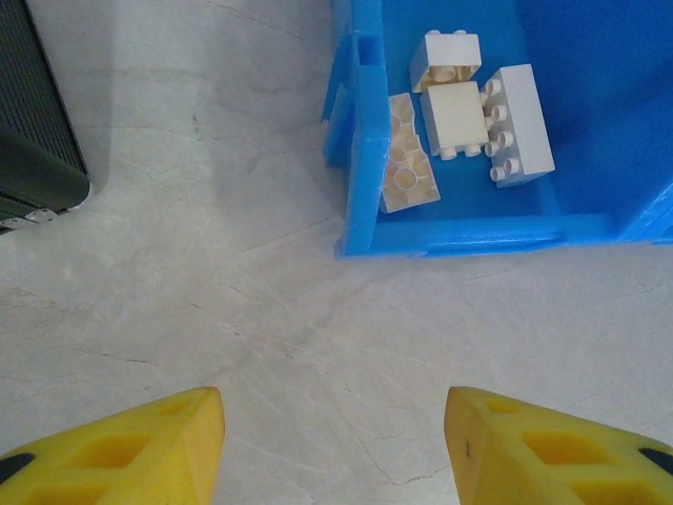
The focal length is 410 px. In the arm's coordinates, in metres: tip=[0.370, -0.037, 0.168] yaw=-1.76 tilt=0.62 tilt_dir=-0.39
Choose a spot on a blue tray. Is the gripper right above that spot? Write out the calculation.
Blue tray: at (599, 55)
Going straight down, the gripper lands at: (297, 355)
Error right in the picture ≈ 0.164 m
Error up in the picture ≈ 0.163 m
Picture right, in the arm's axes = (cos(yaw), sin(yaw)) = (cos(-1.76), sin(-1.76)) = (-0.188, -0.982)
Picture up, in the arm's axes = (-sin(yaw), cos(yaw)) = (0.982, -0.188)
Move = error right * picture right + error up * picture up = 0.164 * (-0.188, -0.982) + 0.163 * (0.982, -0.188) = (0.129, -0.192) m
Goal = tip + move = (0.370, -0.037) + (0.129, -0.192) = (0.499, -0.229) m
Length of the move = sqrt(0.129^2 + (-0.192)^2) = 0.231 m
Lined up (within 0.02 m)? 0.231 >= 0.02, so no
